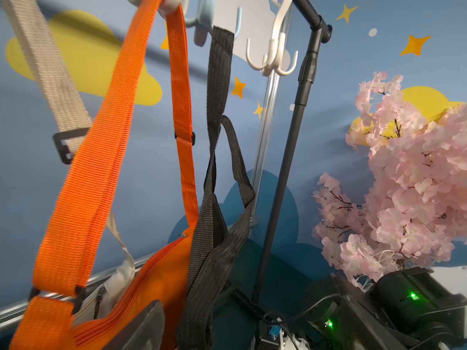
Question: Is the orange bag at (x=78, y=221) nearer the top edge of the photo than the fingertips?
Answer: yes

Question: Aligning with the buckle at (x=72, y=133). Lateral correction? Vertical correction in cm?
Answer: 16.2 cm left, 5.0 cm up

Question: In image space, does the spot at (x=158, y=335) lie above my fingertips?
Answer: no

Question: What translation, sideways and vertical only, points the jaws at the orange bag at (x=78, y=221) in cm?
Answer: 10.5 cm left, 1.8 cm up

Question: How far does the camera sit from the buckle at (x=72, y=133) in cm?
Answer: 17.8 cm

